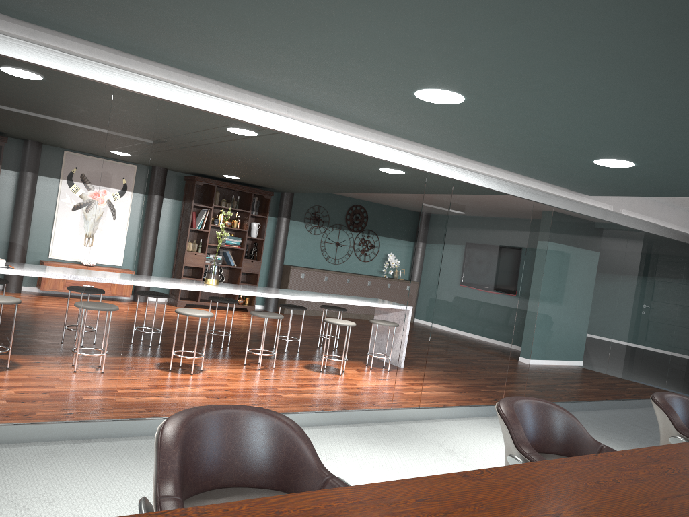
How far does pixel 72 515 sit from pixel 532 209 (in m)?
4.15

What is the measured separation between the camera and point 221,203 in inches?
369

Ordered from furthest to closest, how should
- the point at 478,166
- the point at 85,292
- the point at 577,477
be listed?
the point at 478,166
the point at 85,292
the point at 577,477

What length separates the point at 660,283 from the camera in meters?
6.52

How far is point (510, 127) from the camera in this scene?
3363 mm

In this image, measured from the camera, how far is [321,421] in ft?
13.4

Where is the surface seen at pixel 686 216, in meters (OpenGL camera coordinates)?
(3.74, 0.46, -6.53)

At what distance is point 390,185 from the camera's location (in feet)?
22.5

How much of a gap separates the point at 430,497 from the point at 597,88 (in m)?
1.93

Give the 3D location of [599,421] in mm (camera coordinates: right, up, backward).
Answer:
(2353, -1507, -5512)

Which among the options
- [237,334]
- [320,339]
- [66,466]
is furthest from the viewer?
[320,339]

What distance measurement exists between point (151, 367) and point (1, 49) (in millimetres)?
2883

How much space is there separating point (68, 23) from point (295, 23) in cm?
115

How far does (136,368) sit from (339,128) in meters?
2.63

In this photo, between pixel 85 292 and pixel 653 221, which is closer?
pixel 85 292

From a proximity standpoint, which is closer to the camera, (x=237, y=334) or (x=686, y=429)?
(x=686, y=429)

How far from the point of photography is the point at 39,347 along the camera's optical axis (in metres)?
3.04

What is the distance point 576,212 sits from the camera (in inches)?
216

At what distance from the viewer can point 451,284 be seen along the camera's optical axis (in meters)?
4.68

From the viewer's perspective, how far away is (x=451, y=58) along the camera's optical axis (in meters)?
2.39

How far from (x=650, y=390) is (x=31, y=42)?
21.8 ft

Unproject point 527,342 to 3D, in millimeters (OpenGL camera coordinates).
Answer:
(1629, -750, -5303)

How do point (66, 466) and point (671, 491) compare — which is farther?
point (66, 466)
